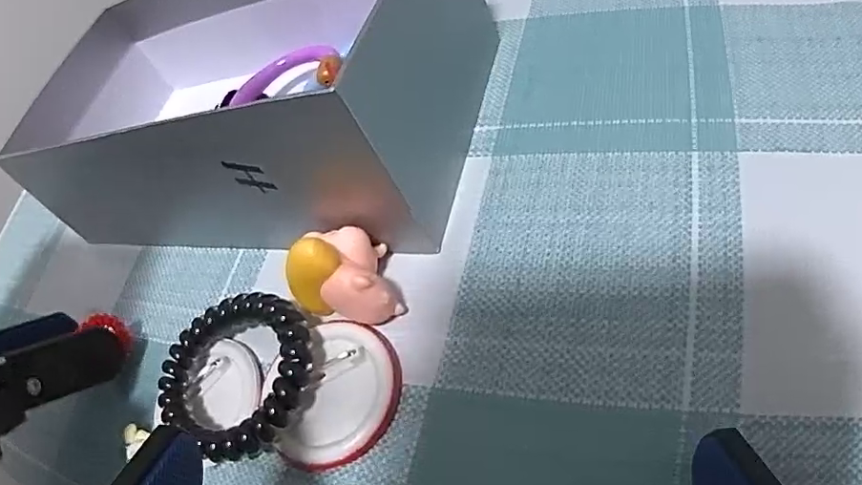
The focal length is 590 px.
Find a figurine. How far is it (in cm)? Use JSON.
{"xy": [330, 268], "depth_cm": 15.0}
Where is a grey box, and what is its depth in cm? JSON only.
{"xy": [129, 148], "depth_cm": 15.4}
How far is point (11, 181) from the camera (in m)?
0.882
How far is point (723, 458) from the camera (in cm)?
9.0
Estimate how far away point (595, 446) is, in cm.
12.3
